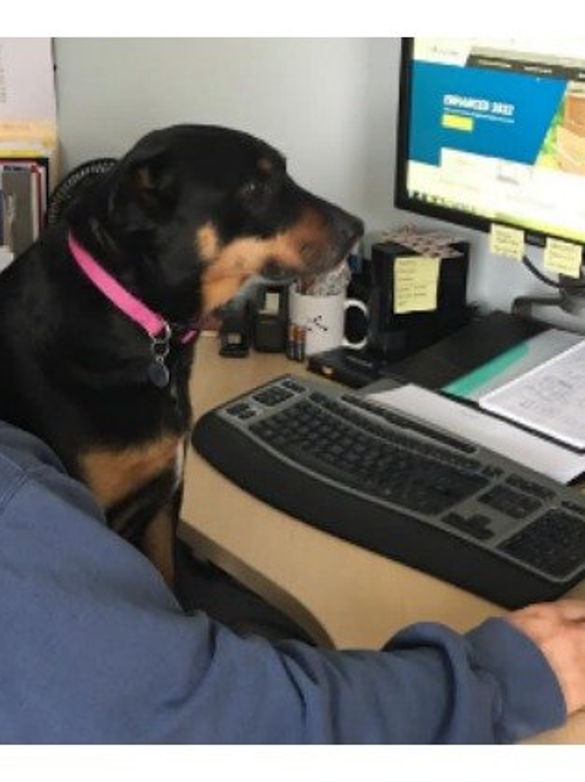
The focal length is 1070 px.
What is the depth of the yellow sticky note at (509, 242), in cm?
165.5
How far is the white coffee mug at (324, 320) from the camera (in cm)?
180.9
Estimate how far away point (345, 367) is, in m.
1.75
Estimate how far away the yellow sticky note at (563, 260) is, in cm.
159.1
